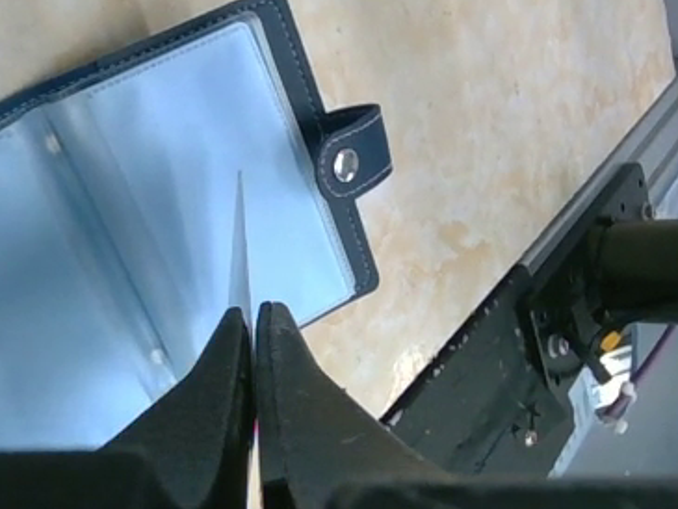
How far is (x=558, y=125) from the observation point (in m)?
0.50

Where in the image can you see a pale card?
[240, 246]

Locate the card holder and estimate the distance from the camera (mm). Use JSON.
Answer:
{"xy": [71, 236], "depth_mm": 213}

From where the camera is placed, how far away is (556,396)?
470mm

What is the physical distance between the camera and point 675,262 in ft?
1.53

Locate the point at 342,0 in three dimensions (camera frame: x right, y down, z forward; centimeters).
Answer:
(0.1, -10.4, 32.5)

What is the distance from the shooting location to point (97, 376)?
8.67 inches

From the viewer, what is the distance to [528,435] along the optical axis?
442mm

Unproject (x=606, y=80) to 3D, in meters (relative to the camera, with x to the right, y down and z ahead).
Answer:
(0.179, -0.119, 0.559)

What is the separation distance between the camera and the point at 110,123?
21.3cm

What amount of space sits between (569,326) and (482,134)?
0.417 ft

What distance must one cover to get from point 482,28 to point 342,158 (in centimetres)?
21.8

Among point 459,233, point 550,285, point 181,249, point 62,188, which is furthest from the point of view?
point 550,285

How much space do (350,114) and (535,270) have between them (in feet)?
0.81

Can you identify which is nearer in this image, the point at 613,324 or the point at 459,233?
the point at 459,233

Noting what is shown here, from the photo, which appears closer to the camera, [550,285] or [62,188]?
[62,188]

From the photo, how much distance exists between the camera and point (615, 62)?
57.1 cm

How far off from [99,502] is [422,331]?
0.35m

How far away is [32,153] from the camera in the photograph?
203mm
